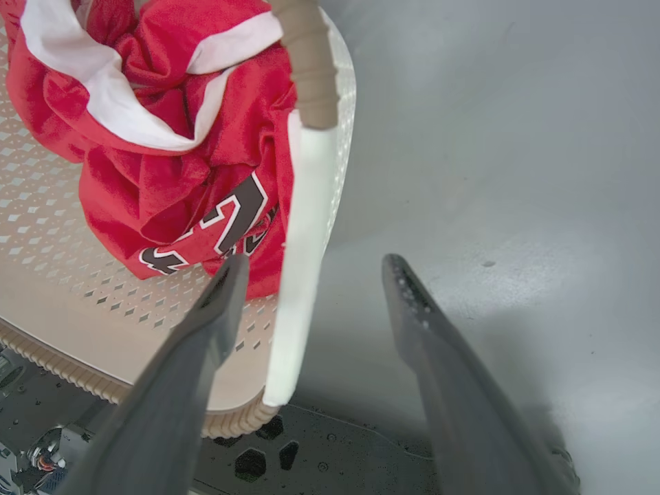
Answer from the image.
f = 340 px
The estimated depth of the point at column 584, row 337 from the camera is 10.3 inches.
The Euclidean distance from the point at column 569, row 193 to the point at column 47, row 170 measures 16.1 inches.
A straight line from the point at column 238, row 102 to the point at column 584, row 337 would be 11.9 inches long.
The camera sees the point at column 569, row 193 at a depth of 8.9 inches.
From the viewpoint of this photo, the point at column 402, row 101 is 9.3 inches away.
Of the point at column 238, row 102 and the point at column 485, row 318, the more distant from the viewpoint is the point at column 485, row 318.
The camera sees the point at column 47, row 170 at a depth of 10.9 inches.
